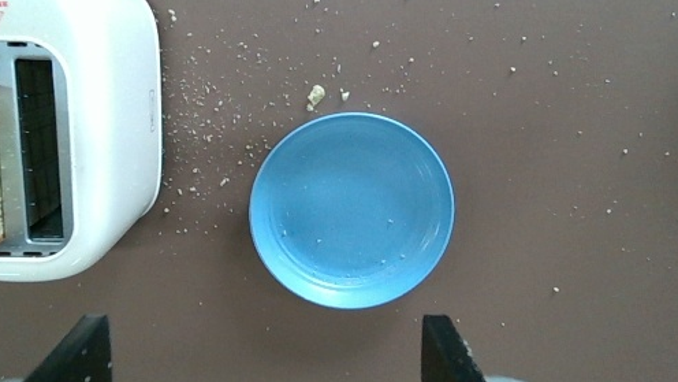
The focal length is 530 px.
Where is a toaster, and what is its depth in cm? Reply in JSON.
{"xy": [64, 39], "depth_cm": 34.5}
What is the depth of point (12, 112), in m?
0.356
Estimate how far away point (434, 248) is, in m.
0.523
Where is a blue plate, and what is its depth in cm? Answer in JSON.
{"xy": [353, 196], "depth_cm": 53.0}
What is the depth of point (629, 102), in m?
0.522
